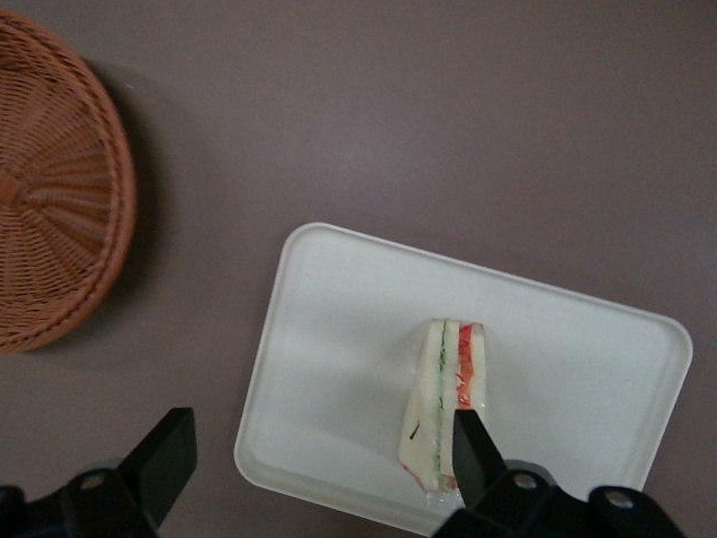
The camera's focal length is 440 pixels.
Tell me the distance between point x=26, y=190 and the tray @ x=335, y=337. Answer in m. A rough figure will do. Digits only.
=> 0.32
What's the depth of the reddish-brown basket @ x=46, y=179 in this frame? Answer in m. A rough figure will do. Digits only.
=> 0.41
I'd like the distance from the camera to the tray @ x=335, y=337. Answer in m. A rough figure will do. Digits only.
=> 0.41
Quick one: depth of point x=701, y=279? Answer in m. A rough figure will do. Digits only.
=> 0.38
Now find how far point x=524, y=209 is from point x=270, y=405. Answer in m. A rough figure will do. Digits only.
=> 0.30
